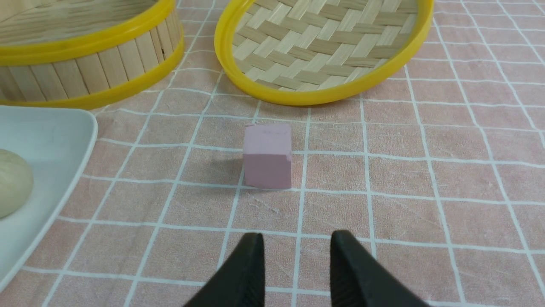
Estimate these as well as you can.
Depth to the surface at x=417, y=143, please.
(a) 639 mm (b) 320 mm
b
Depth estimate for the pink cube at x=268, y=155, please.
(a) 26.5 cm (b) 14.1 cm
a
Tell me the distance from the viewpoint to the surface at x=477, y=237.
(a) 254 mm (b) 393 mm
a
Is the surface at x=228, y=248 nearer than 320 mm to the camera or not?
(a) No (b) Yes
b
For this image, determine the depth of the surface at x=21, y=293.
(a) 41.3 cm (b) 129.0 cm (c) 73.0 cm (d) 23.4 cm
d
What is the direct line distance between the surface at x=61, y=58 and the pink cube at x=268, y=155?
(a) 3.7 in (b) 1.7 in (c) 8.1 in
c
